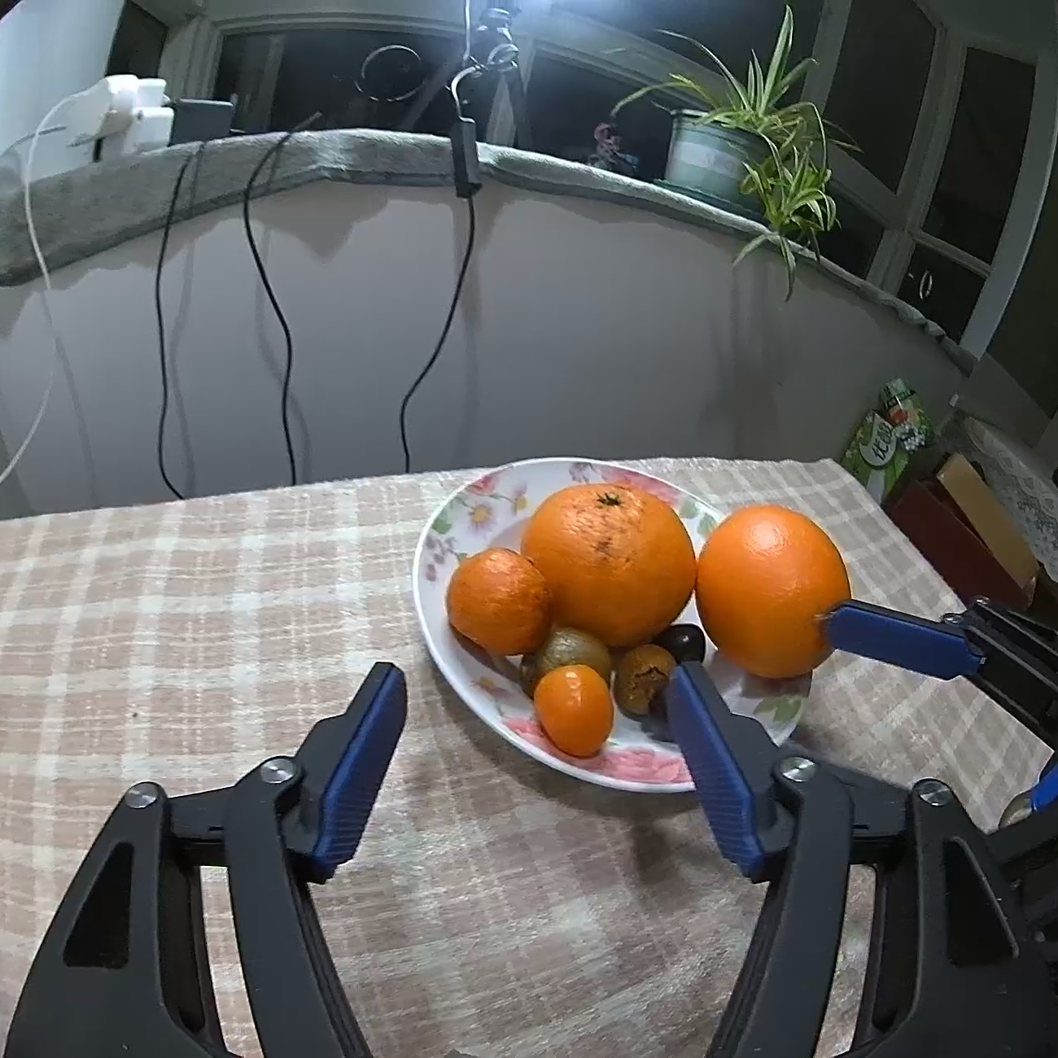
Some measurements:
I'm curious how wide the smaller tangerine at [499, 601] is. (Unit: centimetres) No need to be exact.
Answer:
4 cm
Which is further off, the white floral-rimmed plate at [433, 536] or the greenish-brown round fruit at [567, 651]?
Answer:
the white floral-rimmed plate
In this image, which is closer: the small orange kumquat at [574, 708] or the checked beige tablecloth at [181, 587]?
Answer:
the small orange kumquat
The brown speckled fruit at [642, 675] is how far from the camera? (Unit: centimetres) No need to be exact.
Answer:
18 cm
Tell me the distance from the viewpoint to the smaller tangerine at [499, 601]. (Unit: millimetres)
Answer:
158 mm
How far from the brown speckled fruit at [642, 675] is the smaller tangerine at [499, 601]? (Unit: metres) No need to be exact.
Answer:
0.06 m
